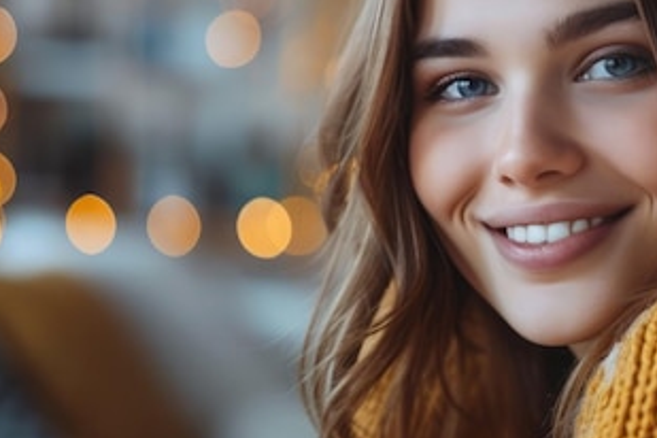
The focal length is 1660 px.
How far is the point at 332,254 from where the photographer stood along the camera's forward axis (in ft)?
3.81

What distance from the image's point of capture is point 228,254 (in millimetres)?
5493

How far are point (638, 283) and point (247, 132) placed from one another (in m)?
4.77

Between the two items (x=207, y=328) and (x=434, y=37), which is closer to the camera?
(x=434, y=37)

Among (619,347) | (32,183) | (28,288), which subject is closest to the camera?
(619,347)

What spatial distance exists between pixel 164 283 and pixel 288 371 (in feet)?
1.00

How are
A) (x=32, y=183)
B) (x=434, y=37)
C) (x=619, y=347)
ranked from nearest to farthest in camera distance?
1. (x=619, y=347)
2. (x=434, y=37)
3. (x=32, y=183)

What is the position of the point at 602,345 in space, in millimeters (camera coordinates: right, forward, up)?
(150, 899, -69)

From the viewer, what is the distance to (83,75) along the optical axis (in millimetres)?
5616

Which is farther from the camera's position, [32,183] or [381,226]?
[32,183]

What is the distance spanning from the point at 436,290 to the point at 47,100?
15.3ft

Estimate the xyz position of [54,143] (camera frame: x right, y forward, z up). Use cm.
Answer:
(-92, 560, 25)

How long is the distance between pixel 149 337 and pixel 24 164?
2625mm

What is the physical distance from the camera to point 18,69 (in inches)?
217

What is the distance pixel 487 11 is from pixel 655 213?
152 mm

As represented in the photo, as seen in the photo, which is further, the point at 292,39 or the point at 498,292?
the point at 292,39

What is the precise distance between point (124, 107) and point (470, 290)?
15.0 ft

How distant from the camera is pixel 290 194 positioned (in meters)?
5.54

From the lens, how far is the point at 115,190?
5617 mm

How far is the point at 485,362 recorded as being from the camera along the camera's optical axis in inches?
45.1

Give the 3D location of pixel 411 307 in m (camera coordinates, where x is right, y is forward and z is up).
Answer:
(0.05, 1.09, -0.06)

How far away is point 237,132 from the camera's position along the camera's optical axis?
5719 mm

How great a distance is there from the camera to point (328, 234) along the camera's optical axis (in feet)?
3.98
